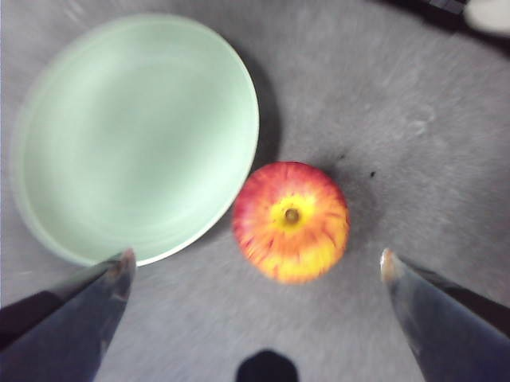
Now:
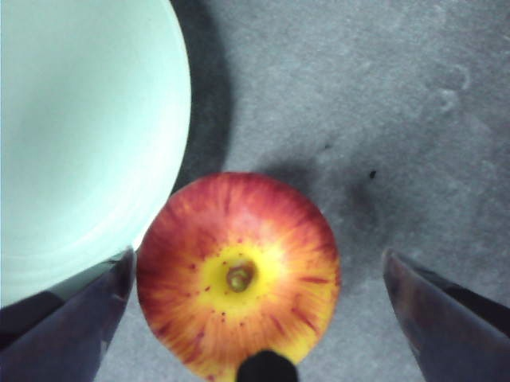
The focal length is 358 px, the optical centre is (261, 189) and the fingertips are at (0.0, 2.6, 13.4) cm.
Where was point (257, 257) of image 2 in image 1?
[302, 204]
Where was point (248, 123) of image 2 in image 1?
[291, 142]
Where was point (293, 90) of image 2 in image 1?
[320, 122]
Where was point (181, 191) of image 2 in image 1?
[259, 169]
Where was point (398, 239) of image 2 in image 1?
[389, 215]
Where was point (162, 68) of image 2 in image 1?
[239, 109]
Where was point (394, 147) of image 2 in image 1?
[386, 157]
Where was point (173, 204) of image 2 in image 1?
[256, 175]
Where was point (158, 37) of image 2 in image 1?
[239, 92]
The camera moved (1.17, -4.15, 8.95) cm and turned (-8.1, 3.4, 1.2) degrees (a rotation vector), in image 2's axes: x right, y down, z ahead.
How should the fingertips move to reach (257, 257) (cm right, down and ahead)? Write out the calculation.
In image 1: (302, 204)
Lens distortion: small
Corrected for the turn = (302, 204) rotated by (8.1, -3.4, -1.2) degrees = (280, 153)
Disparity in y = 153 - 257 = -104 px
Pixels from centre = 153 - 189 = -36 px
Depth = (focal length * move down - pixels from centre * move ahead) / disparity = (358 * (-4.15) - (-36) * 8.95) / (-104) = (-1485.7 - (-322.2)) / (-104) = -1163.5 / (-104) = 11.2 cm
Right of the camera = (x - centre x) * depth / focal length = (257 - 261) * 11.2 / 358 = -0.1 cm
Down from the camera = (y - centre y) * depth / focal length = (257 - 189) * 11.2 / 358 = 2.1 cm
Offset = (right, down, depth) - fingertips = (-0.1, 2.1, 11.2) - (0.0, 2.6, 13.4) = (-0.1, -0.5, -2.2) cm
Between the fingers? maybe
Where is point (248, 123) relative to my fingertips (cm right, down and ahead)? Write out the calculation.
In image 1: (291, 142)
Lens distortion: small
Corrected for the turn = (291, 142) rotated by (8.1, -3.4, -1.2) degrees = (269, 89)
Disparity in y = 89 - 123 = -34 px
Pixels from centre = 89 - 189 = -100 px
Depth = (focal length * move down - pixels from centre * move ahead) / disparity = (358 * (-4.15) - (-100) * 8.95) / (-34) = (-1485.7 - (-895)) / (-34) = -590.7 / (-34) = 17.4 cm
Right of the camera = (x - centre x) * depth / focal length = (248 - 261) * 17.4 / 358 = -0.6 cm
Down from the camera = (y - centre y) * depth / focal length = (123 - 189) * 17.4 / 358 = -3.2 cm
Offset = (right, down, depth) - fingertips = (-0.6, -3.2, 17.4) - (0.0, 2.6, 13.4) = (-0.6, -5.8, 4.0) cm
Between the fingers? no
